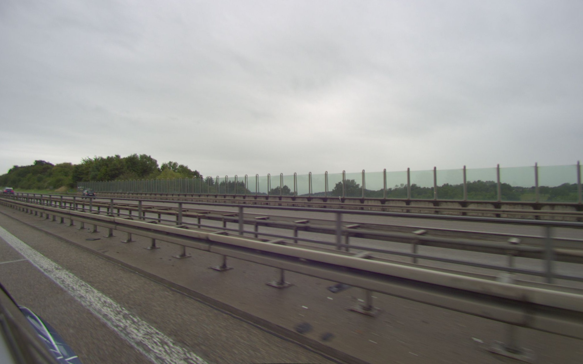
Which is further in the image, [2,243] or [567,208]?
[567,208]

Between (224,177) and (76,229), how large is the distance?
29.9m

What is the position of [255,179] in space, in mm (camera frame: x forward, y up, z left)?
(36262, 144, 3719)

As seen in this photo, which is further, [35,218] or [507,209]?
[507,209]

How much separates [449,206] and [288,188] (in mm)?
16172

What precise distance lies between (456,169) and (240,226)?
17.5 meters

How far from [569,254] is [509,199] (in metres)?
19.2

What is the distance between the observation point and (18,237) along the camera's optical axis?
9.30 m

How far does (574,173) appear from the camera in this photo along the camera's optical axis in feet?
58.9

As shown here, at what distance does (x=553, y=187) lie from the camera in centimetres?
1852

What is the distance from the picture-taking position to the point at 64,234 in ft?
30.1

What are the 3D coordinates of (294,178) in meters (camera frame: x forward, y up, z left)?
(32.25, 0.27, -0.79)

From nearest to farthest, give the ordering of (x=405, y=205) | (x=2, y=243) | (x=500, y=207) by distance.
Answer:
(x=2, y=243) → (x=500, y=207) → (x=405, y=205)

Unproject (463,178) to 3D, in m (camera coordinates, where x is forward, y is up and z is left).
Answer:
(21.62, 0.19, -12.60)

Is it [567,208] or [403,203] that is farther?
[403,203]

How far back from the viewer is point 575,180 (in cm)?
1787

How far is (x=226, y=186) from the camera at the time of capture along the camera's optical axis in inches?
1587

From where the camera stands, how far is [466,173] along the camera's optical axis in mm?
21689

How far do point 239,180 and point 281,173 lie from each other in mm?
7457

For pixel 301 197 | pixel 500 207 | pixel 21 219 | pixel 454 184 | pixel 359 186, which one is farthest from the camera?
pixel 301 197

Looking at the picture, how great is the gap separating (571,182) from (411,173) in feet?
30.4

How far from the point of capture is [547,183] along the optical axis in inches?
740

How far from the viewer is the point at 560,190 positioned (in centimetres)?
1825
